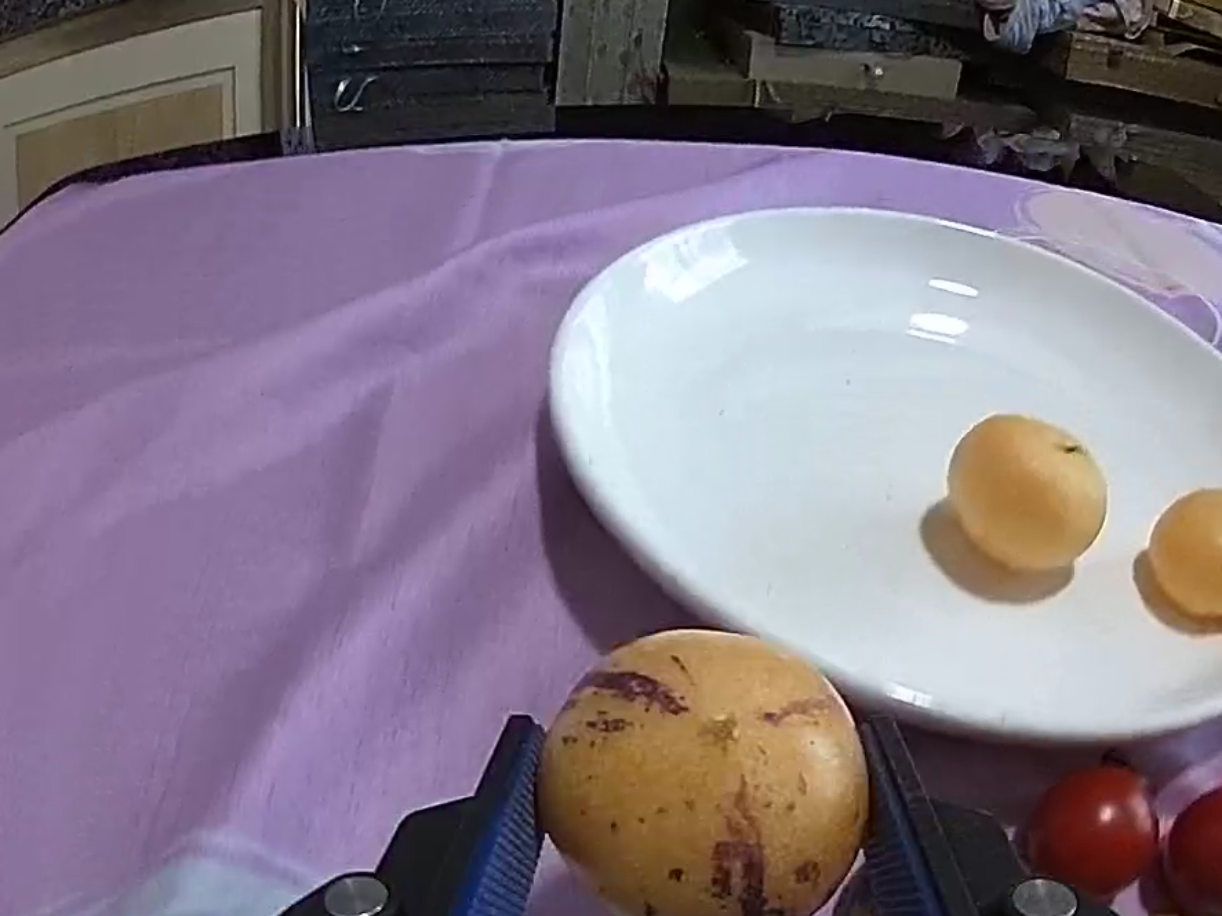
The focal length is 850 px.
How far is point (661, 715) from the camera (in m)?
0.104
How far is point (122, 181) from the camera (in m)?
0.459
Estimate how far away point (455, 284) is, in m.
0.320
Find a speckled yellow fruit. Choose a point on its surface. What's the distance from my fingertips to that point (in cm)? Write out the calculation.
Where the fingertips would meet: at (702, 744), depth ≈ 13.1 cm
Speckled yellow fruit: at (701, 784), depth ≈ 9.8 cm
Ahead = object depth − fingertip depth = 9.8 − 13.1 = -3.3 cm
Right of the fingertips ≈ 0.0 cm
Down from the fingertips ≈ -0.4 cm
Total distance = √(ahead² + right² + down²) = √((-3.3)² + 0.0² + (-0.4)²) = 3.3 cm
